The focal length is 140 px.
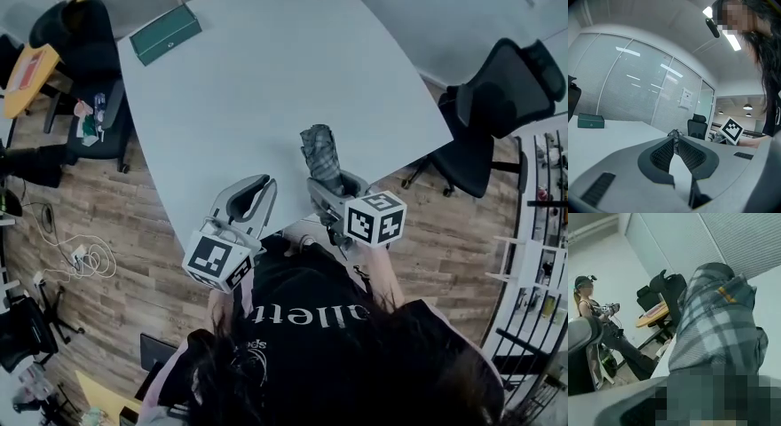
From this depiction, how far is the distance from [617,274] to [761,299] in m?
2.870

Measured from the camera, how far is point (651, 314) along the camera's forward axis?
5.837ft

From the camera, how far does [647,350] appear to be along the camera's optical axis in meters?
2.847

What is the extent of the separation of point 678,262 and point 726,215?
101.6cm

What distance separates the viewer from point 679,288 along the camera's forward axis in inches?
43.16

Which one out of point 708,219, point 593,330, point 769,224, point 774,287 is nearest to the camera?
point 593,330

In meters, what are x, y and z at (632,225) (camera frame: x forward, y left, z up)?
(2.236, 0.794, 1.571)

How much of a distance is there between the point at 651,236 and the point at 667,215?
1.954 ft

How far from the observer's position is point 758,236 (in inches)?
34.54

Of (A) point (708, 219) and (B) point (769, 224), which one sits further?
(A) point (708, 219)

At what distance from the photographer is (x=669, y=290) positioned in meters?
1.159

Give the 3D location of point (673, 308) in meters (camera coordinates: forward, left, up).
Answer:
(1.291, 0.006, 0.096)

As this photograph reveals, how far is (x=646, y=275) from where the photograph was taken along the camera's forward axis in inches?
117.67

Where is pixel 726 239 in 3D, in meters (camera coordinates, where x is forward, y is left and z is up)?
(1.122, -0.444, 0.726)

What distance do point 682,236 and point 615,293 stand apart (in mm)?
1874

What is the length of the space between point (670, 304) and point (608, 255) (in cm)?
222.1

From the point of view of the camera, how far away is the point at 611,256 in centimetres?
276.0

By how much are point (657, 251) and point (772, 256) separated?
1741 mm

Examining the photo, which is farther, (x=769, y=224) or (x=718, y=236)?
(x=718, y=236)

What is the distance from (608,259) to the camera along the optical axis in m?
2.751

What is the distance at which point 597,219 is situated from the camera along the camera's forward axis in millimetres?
2571

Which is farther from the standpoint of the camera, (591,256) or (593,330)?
(591,256)

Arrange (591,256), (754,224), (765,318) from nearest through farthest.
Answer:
(765,318) → (754,224) → (591,256)
